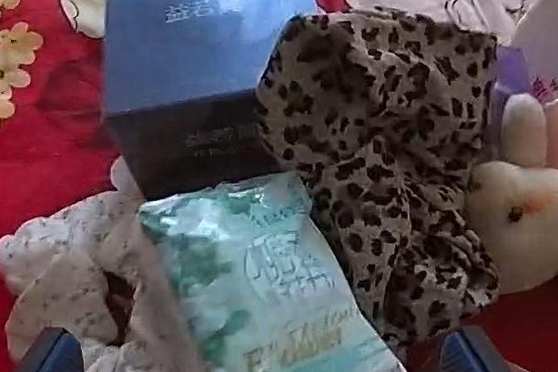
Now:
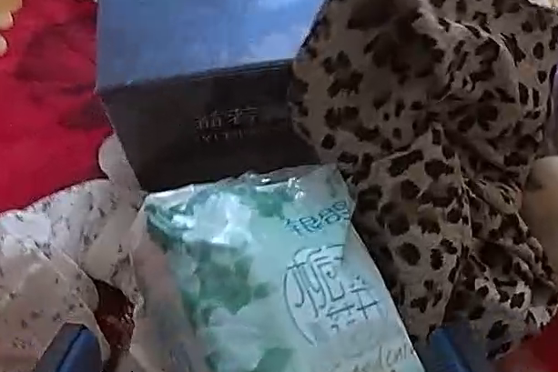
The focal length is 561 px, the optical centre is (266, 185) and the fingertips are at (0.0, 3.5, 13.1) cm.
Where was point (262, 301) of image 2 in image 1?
[227, 275]
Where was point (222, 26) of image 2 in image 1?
[206, 62]
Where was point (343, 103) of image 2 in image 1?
[299, 122]
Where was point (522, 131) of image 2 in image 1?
[460, 139]
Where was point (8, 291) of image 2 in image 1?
[34, 278]
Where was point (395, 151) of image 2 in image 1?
[341, 159]
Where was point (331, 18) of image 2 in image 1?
[283, 54]
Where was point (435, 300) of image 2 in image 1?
[377, 281]
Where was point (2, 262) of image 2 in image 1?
[29, 256]
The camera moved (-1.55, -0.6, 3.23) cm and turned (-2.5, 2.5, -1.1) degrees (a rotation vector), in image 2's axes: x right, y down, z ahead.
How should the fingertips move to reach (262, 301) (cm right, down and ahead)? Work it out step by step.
In image 1: (227, 275)
Lens distortion: small
With the camera's turn undone = (227, 275) rotated by (2.5, -2.5, 1.1) degrees = (201, 249)
Disparity in x = 201 − 262 = -61 px
Pixels from centre = 201 − 266 = -65 px
Depth = (focal length × move right − pixels from centre × move ahead) ÷ disparity = (561 × (-1.55) − (-65) × 3.23) ÷ (-61) = (-869.55 − (-209.95)) ÷ (-61) = -659.6 ÷ (-61) = 10.8 cm
Right of the camera = (x − centre x) × depth ÷ focal length = (262 − 266) × 10.8 ÷ 561 = -0.1 cm
Down from the camera = (y − centre y) × depth ÷ focal length = (301 − 185) × 10.8 ÷ 561 = 2.2 cm
Offset = (right, down, depth) − fingertips = (-0.1, 2.2, 10.8) − (0.0, 3.5, 13.1) = (-0.1, -1.3, -2.3) cm
Would the fingertips close on that exact spot? maybe
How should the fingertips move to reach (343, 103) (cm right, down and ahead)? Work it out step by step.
In image 1: (299, 122)
Lens distortion: small
With the camera's turn undone = (299, 122) rotated by (2.5, -2.5, 1.1) degrees = (276, 98)
Disparity in x = 276 − 343 = -67 px
Pixels from centre = 276 − 266 = 10 px
Depth = (focal length × move right − pixels from centre × move ahead) ÷ disparity = (561 × (-1.55) − 10 × 3.23) ÷ (-67) = (-869.55 − 32.3) ÷ (-67) = -901.85 ÷ (-67) = 13.5 cm
Right of the camera = (x − centre x) × depth ÷ focal length = (343 − 266) × 13.5 ÷ 561 = 1.9 cm
Down from the camera = (y − centre y) × depth ÷ focal length = (103 − 185) × 13.5 ÷ 561 = -2.0 cm
Offset = (right, down, depth) − fingertips = (1.9, -2.0, 13.5) − (0.0, 3.5, 13.1) = (1.9, -5.5, 0.4) cm
Would the fingertips close on that exact spot? no
